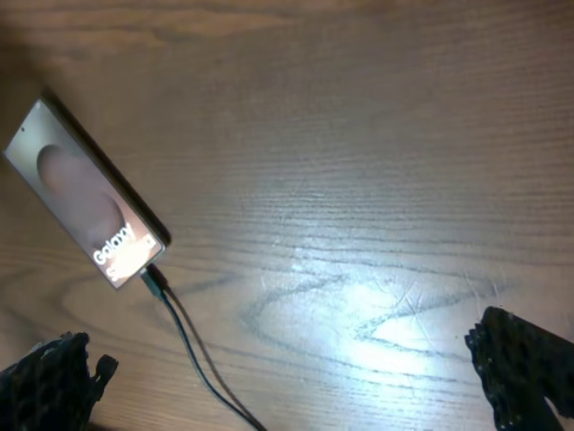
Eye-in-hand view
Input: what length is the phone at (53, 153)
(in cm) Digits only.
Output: 15.8
